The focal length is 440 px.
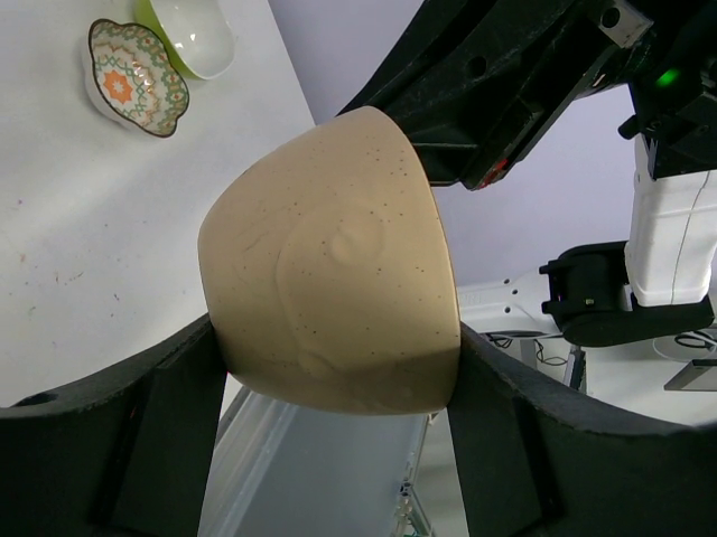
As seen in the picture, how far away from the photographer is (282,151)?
129mm

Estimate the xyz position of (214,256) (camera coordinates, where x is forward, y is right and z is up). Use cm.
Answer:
(12.1, -3.9, 0.4)

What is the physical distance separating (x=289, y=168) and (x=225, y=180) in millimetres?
427

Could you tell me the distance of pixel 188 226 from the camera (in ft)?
1.514

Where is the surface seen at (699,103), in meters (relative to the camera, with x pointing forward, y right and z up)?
(0.214, 0.169, 0.083)

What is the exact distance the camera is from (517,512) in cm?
8.0

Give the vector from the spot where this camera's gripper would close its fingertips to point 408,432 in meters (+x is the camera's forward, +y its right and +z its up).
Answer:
(0.824, 0.120, -0.341)

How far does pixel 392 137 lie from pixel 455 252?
767 millimetres

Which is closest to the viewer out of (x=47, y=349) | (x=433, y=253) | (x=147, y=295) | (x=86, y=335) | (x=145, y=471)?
(x=145, y=471)

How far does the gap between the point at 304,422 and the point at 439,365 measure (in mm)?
543

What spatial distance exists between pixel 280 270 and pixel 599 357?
978 mm

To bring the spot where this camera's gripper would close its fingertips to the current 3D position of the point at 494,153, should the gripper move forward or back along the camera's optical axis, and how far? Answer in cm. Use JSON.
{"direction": "forward", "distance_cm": 4.5}

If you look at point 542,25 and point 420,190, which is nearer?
point 420,190

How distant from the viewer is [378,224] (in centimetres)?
10.9

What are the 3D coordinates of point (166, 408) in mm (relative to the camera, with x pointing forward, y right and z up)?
(94, -41, -30)

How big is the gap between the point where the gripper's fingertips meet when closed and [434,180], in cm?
9.4

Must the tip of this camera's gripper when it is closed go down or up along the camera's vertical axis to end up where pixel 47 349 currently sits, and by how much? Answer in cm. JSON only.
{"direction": "down", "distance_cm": 4.1}

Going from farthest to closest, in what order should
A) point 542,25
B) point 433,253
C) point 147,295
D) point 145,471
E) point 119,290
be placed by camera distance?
point 147,295
point 119,290
point 542,25
point 433,253
point 145,471

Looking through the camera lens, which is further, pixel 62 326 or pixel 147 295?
pixel 147 295

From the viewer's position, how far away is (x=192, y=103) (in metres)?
0.481

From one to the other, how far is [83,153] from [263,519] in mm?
440

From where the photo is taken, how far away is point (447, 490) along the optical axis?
125.0 cm

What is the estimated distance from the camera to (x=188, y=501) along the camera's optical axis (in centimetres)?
10.8

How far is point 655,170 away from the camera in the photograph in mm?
268

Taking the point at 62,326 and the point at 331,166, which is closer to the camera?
the point at 331,166

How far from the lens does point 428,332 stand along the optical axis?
111mm

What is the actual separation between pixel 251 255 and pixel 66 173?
0.322 meters
